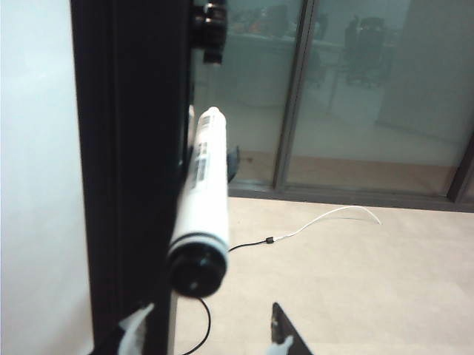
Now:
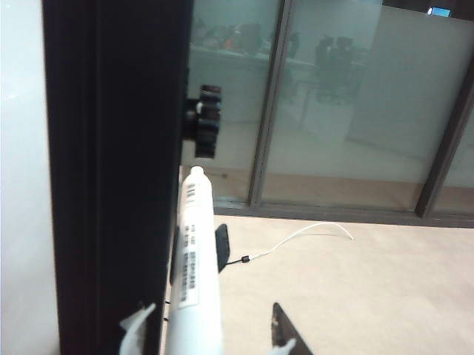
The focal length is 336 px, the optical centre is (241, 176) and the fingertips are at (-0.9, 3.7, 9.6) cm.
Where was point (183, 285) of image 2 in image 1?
[193, 179]
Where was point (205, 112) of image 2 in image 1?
[212, 12]
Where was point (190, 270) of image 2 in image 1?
[201, 169]
